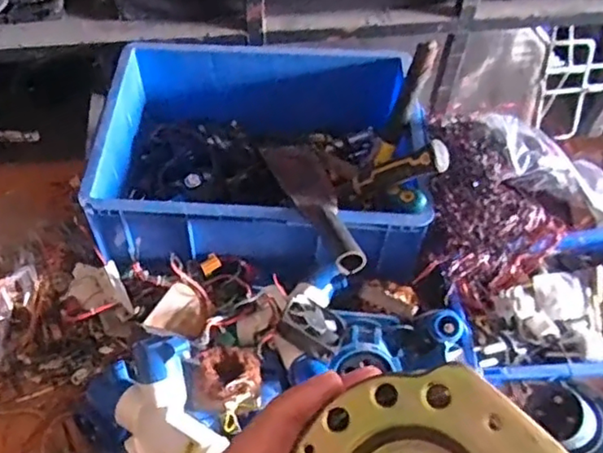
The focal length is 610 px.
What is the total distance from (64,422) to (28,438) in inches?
1.95

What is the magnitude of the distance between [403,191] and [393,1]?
0.405m

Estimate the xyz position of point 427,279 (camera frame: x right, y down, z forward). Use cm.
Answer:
(18.1, 7.6, 90.3)

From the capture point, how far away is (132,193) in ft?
3.362

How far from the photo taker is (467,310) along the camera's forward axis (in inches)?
35.11

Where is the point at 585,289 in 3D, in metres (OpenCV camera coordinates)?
(0.406, 0.091, 0.912)

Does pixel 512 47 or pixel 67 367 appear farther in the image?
pixel 512 47

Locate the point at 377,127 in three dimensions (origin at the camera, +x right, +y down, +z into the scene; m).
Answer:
(0.139, -0.185, 1.154)

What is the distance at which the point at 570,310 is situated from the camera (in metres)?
0.904

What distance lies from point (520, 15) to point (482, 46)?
1.105 ft

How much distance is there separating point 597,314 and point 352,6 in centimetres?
63.2

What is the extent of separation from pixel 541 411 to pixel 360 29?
0.690 metres

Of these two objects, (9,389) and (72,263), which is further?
(72,263)

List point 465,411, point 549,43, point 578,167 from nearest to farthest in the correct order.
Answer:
point 465,411 → point 578,167 → point 549,43

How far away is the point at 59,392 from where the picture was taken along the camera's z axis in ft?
2.773

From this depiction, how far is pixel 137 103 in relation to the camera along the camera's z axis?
3.369 ft

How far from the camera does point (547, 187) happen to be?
41.98 inches

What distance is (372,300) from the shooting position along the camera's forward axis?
88.8 cm

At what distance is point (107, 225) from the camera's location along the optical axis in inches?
33.95

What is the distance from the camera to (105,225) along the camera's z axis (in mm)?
863

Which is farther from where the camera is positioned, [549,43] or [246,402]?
[549,43]

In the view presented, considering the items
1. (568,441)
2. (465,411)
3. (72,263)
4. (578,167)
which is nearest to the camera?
(465,411)

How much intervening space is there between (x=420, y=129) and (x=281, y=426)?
79.4 centimetres
